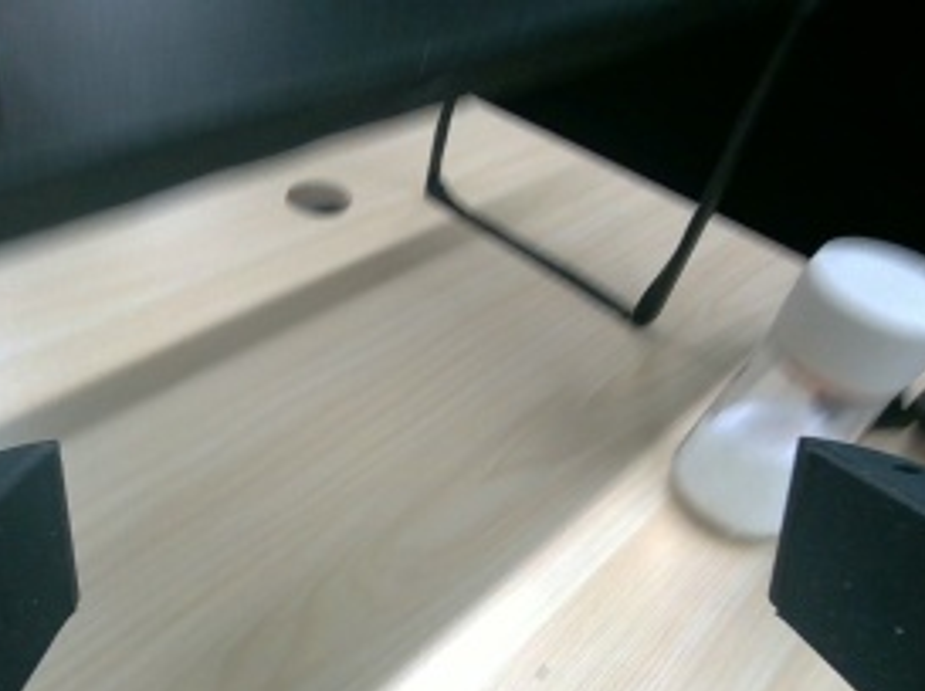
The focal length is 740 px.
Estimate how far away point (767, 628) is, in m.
0.343
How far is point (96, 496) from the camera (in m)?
0.355
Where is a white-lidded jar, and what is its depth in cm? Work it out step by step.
Position in the image: (828, 391)
Edge pixels: (696, 517), (917, 256)
Span in the image = sqrt((917 - 696)^2 + (517 - 256)^2) = 342 px
Actual span: about 15.5 cm
Distance from the camera = focal length * actual span / span in the image = 740 * 15.5 / 342 = 33.5 cm
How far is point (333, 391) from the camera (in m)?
0.423
